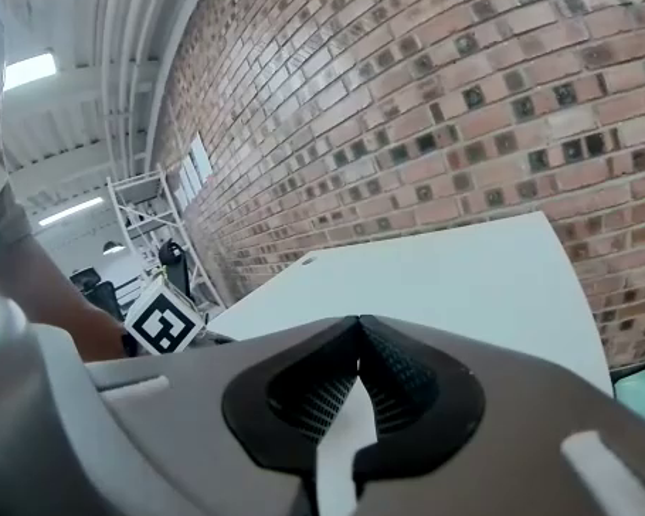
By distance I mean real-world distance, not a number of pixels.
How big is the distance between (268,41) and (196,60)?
2.526 feet

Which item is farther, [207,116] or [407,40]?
[207,116]

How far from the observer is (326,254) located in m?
0.777

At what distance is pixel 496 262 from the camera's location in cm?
28.7

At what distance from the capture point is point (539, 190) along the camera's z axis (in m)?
0.308

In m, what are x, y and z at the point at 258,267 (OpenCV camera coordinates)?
(-0.402, 0.064, 1.370)

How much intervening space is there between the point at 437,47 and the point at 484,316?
0.546 metres

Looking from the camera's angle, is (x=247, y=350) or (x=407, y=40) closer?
(x=247, y=350)

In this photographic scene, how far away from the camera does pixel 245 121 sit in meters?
0.812

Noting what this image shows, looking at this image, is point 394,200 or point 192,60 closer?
point 394,200

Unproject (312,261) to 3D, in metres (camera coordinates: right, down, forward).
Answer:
(-0.036, 0.013, 0.772)

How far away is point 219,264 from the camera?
1.949m

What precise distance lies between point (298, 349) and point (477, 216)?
1.763 feet

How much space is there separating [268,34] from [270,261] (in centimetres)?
107.6

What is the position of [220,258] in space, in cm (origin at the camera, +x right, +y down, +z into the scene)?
(-88.9, 2.7, 184.4)

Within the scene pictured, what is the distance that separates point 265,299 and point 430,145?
0.614 metres

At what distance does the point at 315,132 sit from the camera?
0.615 metres

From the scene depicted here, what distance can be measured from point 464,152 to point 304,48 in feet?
1.926

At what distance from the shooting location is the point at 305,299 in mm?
529

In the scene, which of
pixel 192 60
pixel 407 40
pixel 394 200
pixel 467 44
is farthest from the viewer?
pixel 192 60

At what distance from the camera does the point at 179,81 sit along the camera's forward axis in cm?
112.0

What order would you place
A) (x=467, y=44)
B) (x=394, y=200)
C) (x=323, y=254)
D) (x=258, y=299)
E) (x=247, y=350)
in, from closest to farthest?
1. (x=247, y=350)
2. (x=467, y=44)
3. (x=394, y=200)
4. (x=258, y=299)
5. (x=323, y=254)

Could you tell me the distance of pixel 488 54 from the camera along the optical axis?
0.750 feet
